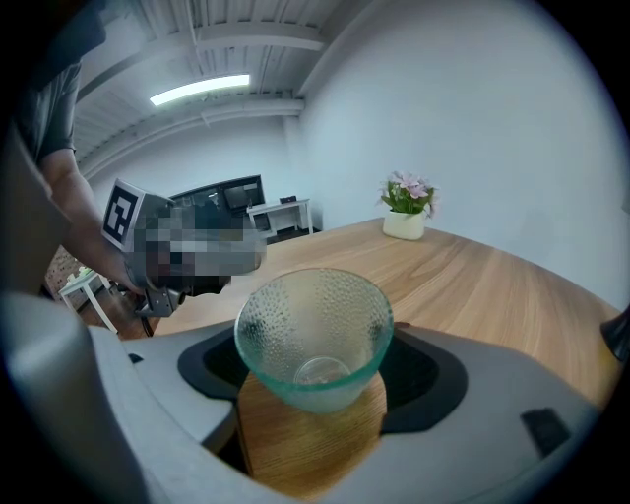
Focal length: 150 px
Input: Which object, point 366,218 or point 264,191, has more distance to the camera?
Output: Point 264,191
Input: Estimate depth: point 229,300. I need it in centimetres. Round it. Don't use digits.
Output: Twenty-four centimetres
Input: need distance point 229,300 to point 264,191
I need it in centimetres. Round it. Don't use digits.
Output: Three hundred seven centimetres
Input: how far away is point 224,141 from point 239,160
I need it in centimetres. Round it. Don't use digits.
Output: Fifty centimetres
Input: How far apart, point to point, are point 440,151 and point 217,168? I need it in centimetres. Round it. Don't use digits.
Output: Three hundred thirty-three centimetres
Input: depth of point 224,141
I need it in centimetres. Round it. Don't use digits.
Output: Two hundred nineteen centimetres
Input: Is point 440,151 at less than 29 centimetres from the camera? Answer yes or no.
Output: No
